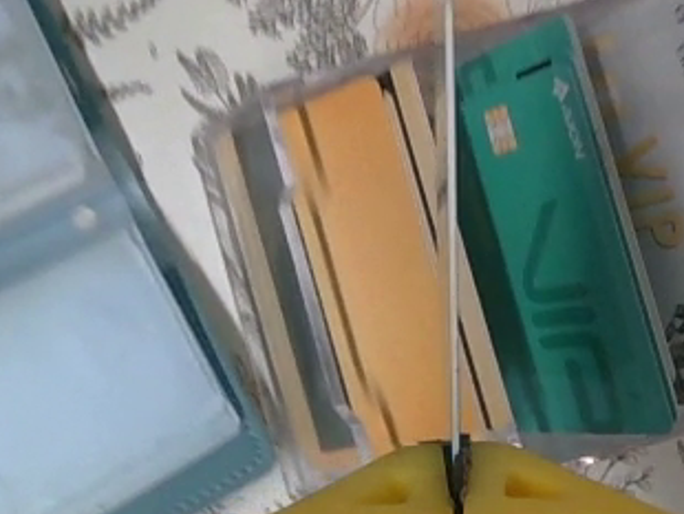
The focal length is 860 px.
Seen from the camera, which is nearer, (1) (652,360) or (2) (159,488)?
(1) (652,360)

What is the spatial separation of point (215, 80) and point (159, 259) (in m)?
0.052

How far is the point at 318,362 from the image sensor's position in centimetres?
22.2

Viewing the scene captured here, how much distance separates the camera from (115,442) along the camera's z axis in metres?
0.222

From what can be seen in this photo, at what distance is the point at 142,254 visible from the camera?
0.225m

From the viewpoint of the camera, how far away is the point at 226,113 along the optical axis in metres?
0.240

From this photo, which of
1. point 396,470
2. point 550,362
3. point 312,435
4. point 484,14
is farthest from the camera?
point 484,14

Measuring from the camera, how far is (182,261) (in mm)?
238

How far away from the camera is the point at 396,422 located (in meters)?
0.211

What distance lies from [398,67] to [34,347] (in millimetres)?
111

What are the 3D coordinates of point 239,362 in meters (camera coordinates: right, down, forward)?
(-0.027, 0.028, 0.240)

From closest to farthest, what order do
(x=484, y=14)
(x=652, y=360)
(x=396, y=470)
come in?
1. (x=396, y=470)
2. (x=652, y=360)
3. (x=484, y=14)

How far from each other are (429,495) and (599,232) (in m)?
0.119

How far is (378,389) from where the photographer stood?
212mm

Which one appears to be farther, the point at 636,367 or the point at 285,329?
the point at 285,329

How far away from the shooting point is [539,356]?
0.210 m

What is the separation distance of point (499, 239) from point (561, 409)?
0.142 ft

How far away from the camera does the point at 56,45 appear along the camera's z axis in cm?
22.7

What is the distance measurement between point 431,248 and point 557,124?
0.131 feet

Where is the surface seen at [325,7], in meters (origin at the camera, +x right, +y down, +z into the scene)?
(-0.005, -0.071, 0.243)

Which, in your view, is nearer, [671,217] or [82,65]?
[671,217]

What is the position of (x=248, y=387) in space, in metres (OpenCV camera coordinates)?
(-0.024, 0.034, 0.239)

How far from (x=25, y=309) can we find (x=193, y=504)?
0.063 m
